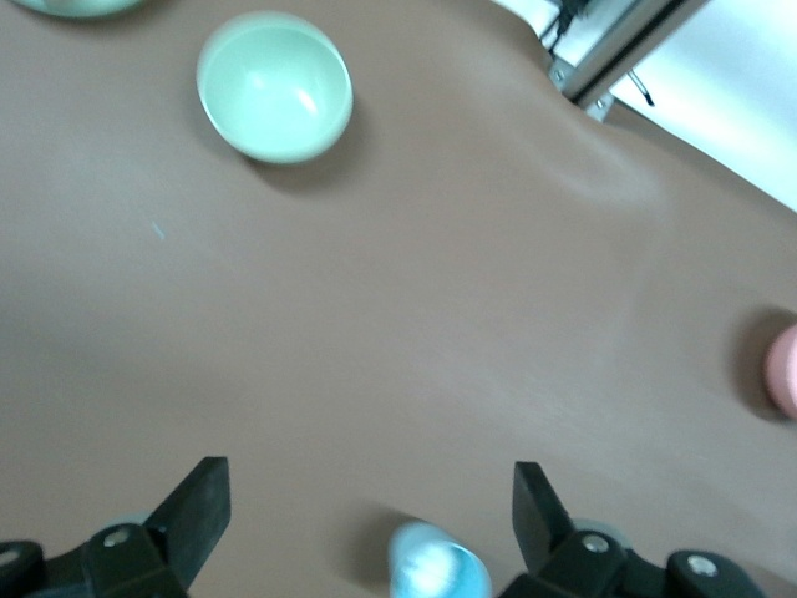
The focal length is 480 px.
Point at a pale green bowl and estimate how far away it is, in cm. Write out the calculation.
Position in the image: (272, 75)
Opposite edges: (211, 119), (339, 55)
Size in the image = √((339 − 211)² + (119 − 55)²) = 143 px
Actual size ≈ 13.2 cm
Depth = focal length × actual size / size in the image = 480 × 13.2 / 143 = 44.3 cm
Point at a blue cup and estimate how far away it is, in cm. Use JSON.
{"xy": [436, 578], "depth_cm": 43.4}
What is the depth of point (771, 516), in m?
0.528
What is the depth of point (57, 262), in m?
0.439
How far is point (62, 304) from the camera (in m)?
0.437
